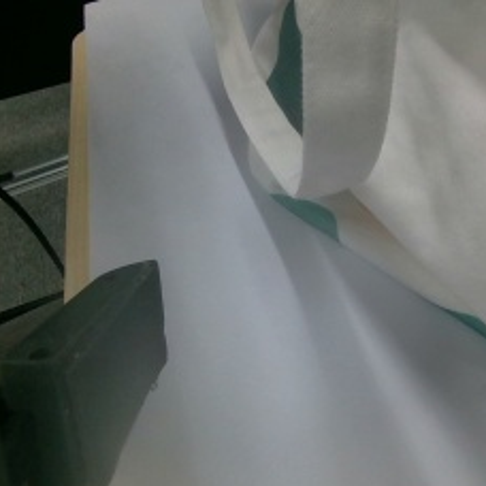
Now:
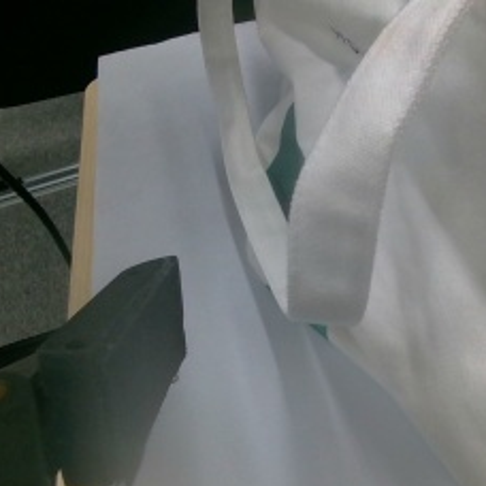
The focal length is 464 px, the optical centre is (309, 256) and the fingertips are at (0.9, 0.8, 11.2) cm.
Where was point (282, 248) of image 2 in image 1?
[288, 145]
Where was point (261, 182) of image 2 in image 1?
[260, 91]
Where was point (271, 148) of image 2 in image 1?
[269, 59]
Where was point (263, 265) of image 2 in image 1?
[269, 163]
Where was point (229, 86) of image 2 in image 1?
[221, 4]
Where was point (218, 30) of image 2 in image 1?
out of view
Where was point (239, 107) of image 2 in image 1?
[233, 23]
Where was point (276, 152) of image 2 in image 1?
[275, 58]
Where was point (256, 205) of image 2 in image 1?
[257, 112]
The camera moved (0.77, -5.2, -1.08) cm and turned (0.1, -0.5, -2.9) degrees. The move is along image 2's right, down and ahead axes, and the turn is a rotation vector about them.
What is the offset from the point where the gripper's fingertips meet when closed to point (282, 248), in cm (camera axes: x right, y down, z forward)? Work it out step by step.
Match in image 1: (288, 145)
Lens distortion: small
Without the rotation = (288, 145) rotated by (-0.1, 0.5, 2.9) degrees = (298, 145)
Shift in y = 145 − 248 = -103 px
Pixels from centre = 145 − 256 = -111 px
Depth = (focal length × move down − pixels from centre × move ahead) / shift = (464 × (-5.2) − (-111) × (-1.08)) / (-103) = (-2412.8 − 119.88) / (-103) = -2532.68 / (-103) = 24.6 cm
Right of the camera = (x − centre x) × depth / focal length = (282 − 309) × 24.6 / 464 = -1.4 cm
Down from the camera = (y − centre y) × depth / focal length = (248 − 256) × 24.6 / 464 = -0.4 cm
Offset = (right, down, depth) − fingertips = (-1.4, -0.4, 24.6) − (0.9, 0.8, 11.2) = (-2.3, -1.2, 13.4) cm
Between the fingers? no
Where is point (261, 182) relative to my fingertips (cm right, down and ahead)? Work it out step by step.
Match in image 1: (260, 91)
Lens distortion: small
Without the rotation = (260, 91) rotated by (-0.1, 0.5, 2.9) degrees = (272, 90)
Shift in y = 90 − 182 = -92 px
Pixels from centre = 90 − 256 = -166 px
Depth = (focal length × move down − pixels from centre × move ahead) / shift = (464 × (-5.2) − (-166) × (-1.08)) / (-92) = (-2412.8 − 179.28) / (-92) = -2592.08 / (-92) = 28.2 cm
Right of the camera = (x − centre x) × depth / focal length = (261 − 309) × 28.2 / 464 = -2.9 cm
Down from the camera = (y − centre y) × depth / focal length = (182 − 256) × 28.2 / 464 = -4.5 cm
Offset = (right, down, depth) − fingertips = (-2.9, -4.5, 28.2) − (0.9, 0.8, 11.2) = (-3.8, -5.3, 17.0) cm
Between the fingers? no
